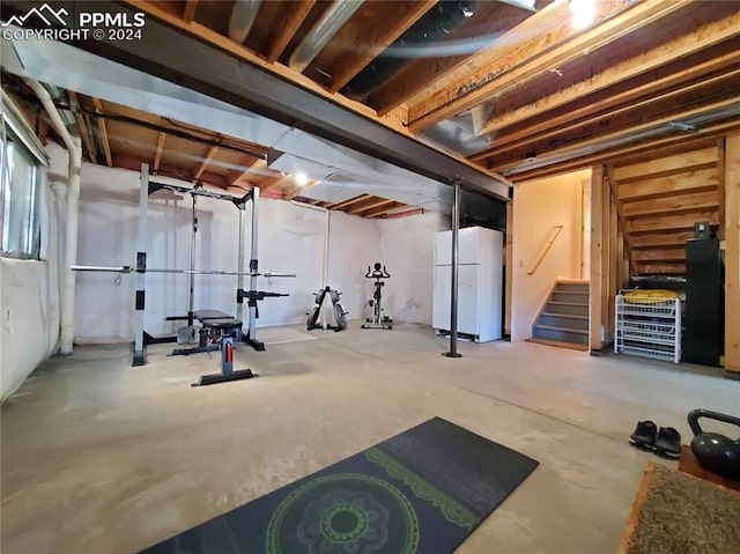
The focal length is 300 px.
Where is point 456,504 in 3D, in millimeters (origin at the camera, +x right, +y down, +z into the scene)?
(367, 971, 1283)

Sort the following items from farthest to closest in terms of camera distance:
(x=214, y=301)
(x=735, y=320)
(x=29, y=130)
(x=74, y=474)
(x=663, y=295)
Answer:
(x=214, y=301) → (x=663, y=295) → (x=735, y=320) → (x=29, y=130) → (x=74, y=474)

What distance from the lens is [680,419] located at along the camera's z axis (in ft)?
7.04

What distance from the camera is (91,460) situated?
1.54m

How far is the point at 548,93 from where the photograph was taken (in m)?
2.83

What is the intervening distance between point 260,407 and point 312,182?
3.56 meters

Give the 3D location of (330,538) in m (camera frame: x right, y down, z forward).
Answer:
(-0.14, 0.95, 1.09)

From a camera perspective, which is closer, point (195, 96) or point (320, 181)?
point (195, 96)

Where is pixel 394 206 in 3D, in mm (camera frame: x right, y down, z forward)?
(539, -1528, 6520)

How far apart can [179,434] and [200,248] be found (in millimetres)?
3923

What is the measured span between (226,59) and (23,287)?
8.39ft

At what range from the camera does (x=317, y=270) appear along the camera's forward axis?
650 cm

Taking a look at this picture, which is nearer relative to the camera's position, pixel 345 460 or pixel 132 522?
pixel 132 522

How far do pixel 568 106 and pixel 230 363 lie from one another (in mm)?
4148

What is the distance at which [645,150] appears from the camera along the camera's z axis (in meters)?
3.68

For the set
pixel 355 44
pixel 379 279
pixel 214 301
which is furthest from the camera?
pixel 379 279

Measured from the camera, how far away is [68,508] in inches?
47.9

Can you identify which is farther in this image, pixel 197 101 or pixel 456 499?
pixel 197 101

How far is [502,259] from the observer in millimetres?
5199

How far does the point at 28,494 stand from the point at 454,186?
437cm

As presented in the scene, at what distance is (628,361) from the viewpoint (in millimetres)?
3807

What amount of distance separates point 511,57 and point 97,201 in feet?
17.4

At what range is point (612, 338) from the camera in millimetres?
4504
